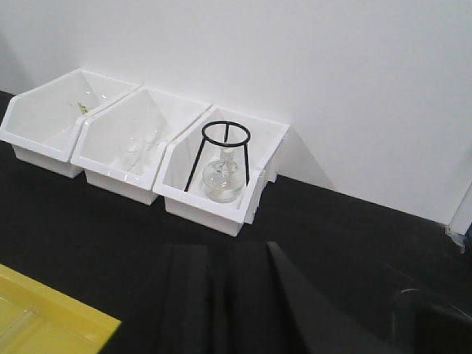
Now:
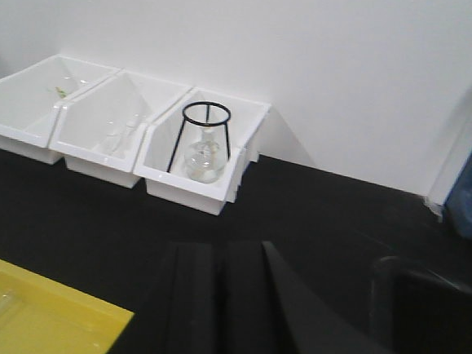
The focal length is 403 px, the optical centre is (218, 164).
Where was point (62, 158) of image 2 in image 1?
[82, 172]
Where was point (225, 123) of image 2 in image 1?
[244, 144]
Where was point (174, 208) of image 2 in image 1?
[191, 227]
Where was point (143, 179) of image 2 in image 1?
[162, 197]
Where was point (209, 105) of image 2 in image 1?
[228, 125]
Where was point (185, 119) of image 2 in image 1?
[204, 138]
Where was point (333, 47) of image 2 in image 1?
[356, 72]
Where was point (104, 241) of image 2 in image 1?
[122, 258]
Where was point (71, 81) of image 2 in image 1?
[92, 96]
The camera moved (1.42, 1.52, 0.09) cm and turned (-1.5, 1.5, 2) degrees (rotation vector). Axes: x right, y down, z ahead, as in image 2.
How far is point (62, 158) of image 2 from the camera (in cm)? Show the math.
In image 1: (82, 172)
Lens distortion: small
Corrected for the turn = (82, 172) rotated by (1.5, -1.5, -2) degrees = (70, 166)
Parallax in x = 70 - 62 = 8 px, too small to triangulate
Estimated depth ≈ 74.1 cm
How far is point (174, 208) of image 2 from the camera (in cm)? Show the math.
In image 1: (191, 227)
Lens distortion: small
Corrected for the turn = (191, 227) rotated by (1.5, -1.5, -2) degrees = (183, 217)
Parallax in x = 183 - 174 = 9 px, too small to triangulate
Estimated depth ≈ 65.2 cm
